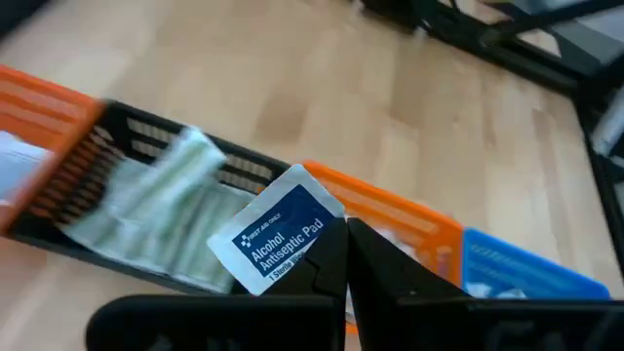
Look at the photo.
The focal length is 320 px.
Operator: Based on this photo, what's the distance between pixel (139, 97) and pixel (368, 169) in centimeters? No need to be exact. Answer in JSON.
Robot: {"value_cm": 24}
Operator: distance camera pixel (79, 140)
Measure in centimeters. No need to be exact. Answer in JSON.
Robot: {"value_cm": 21}
Operator: Distance of pixel (491, 139) from camera < 70 centimeters? Answer in JSON.
Robot: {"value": true}
Operator: Give me the direct distance from pixel (64, 295) to pixel (48, 66). Measure in centimeters. No need to be exact. Answer in JSON.
Robot: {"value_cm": 21}
Operator: How far is pixel (79, 140) from pixel (80, 216) in centimeters? No need to be exact. Answer in JSON.
Robot: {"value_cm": 6}
